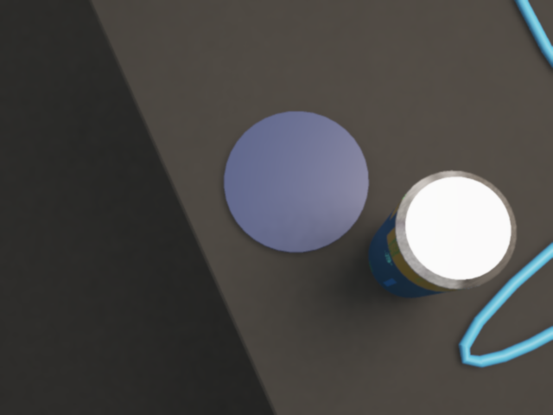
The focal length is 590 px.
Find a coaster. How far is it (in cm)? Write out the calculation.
Location: (295, 181)
Edges: (225, 181), (367, 181)
Span in the image = 367 - 225 = 142 px
Real span ≈ 9.7 cm
Depth = focal length · real span / span in the image = 590 · 9.7 / 142 = 40.3 cm
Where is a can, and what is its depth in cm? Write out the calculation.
Location: (443, 237)
Edges: (430, 176), (450, 290)
Span in the image = √((450 - 430)² + (290 - 176)²) = 116 px
Real span ≈ 5.2 cm
Depth = focal length · real span / span in the image = 590 · 5.2 / 116 = 26.4 cm
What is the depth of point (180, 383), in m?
1.006
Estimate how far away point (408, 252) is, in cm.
26.0
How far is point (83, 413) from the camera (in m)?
1.006
